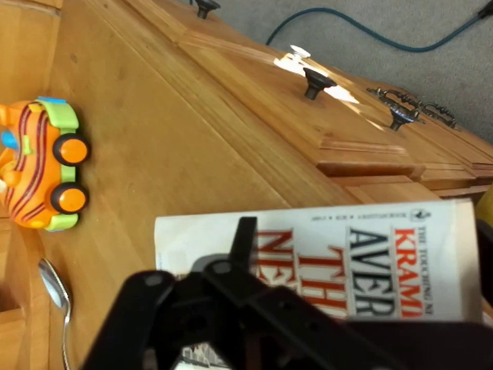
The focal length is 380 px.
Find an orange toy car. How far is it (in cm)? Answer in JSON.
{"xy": [31, 176], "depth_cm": 32.8}
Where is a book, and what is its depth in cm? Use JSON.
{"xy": [376, 261], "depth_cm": 12.9}
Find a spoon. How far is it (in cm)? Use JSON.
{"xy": [57, 290], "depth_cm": 39.1}
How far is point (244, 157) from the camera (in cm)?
20.6
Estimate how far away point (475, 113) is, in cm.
82.9
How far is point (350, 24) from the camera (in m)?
1.058
